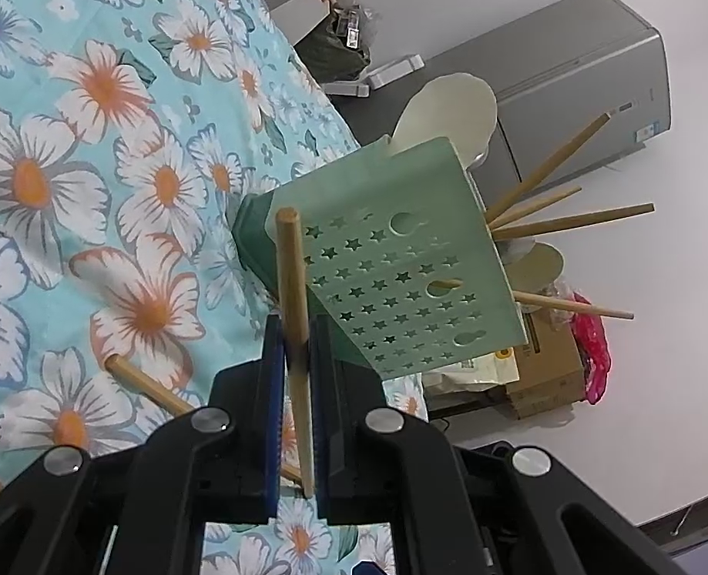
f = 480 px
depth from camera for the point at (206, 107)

Around 26.0 cm

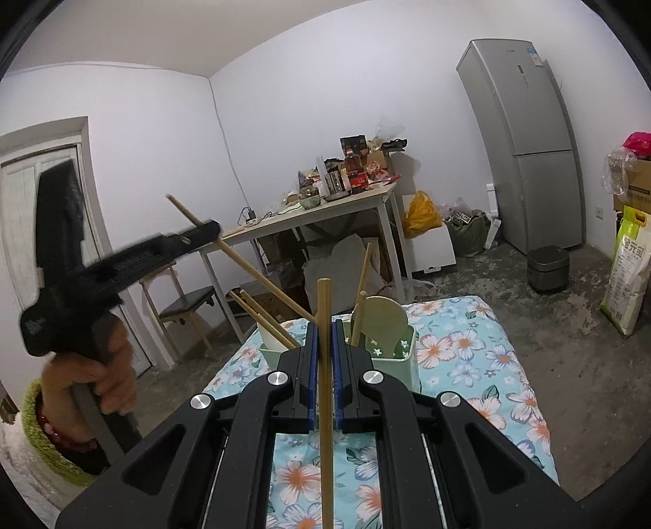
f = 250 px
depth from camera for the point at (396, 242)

Around 183.1 cm

